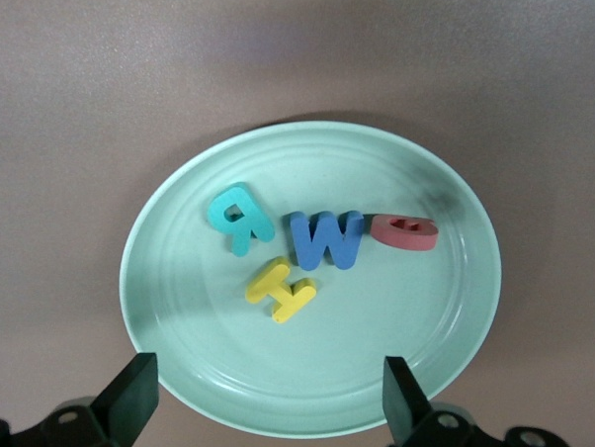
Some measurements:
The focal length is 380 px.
Question: From this vantage point, how far off is the spot at (10, 116)?
Answer: ~0.182 m

Question: What distance is the teal letter at (238, 219) from the camera at?
Answer: ~0.198 m

Question: From where this photo was taken, how far away is the red letter at (404, 231)?
Answer: ~0.180 m

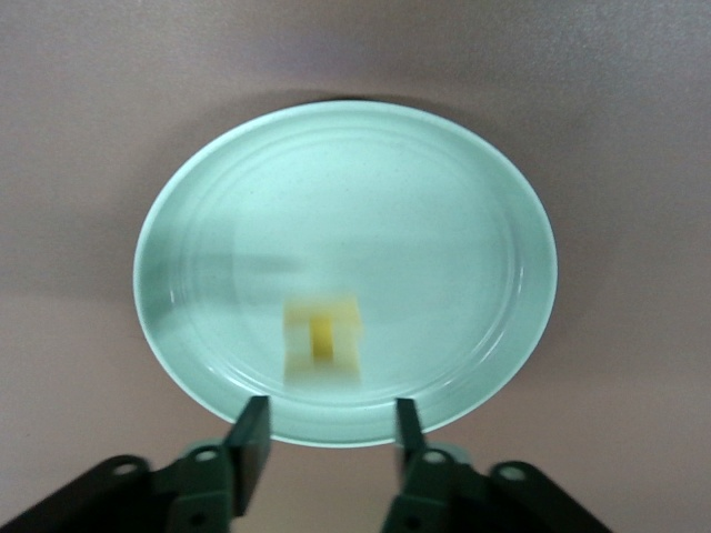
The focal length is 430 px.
Question: From this vantage point, how far off is the spot at (453, 269)?
Answer: ~0.223 m

Question: What distance is the plate at (367, 221) from the camera at?
Answer: ~0.207 m

Question: From where this photo was taken, how far away is the spot at (58, 337)?
Answer: ~0.238 m

